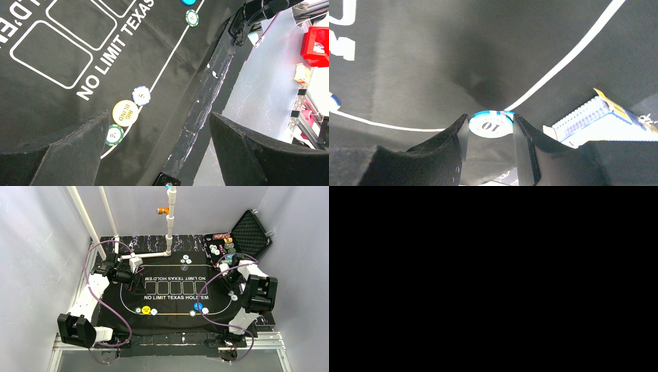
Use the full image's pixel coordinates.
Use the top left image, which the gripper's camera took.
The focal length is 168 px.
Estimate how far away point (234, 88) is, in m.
0.491
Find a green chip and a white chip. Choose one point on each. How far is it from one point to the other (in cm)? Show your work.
Green chip: pixel (115, 134), depth ≈ 31.3 cm
White chip: pixel (141, 95), depth ≈ 33.8 cm
Offset in the image plane ≈ 8.5 cm
Depth offset = 33.8 - 31.3 = 2.5 cm
Straight-line distance = √(offset in the image plane² + depth offset²) = √(8.5² + 2.5²) = 8.9 cm
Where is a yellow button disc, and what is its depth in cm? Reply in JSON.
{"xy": [125, 113], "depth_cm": 32.1}
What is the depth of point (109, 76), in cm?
30.4
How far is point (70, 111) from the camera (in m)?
0.274
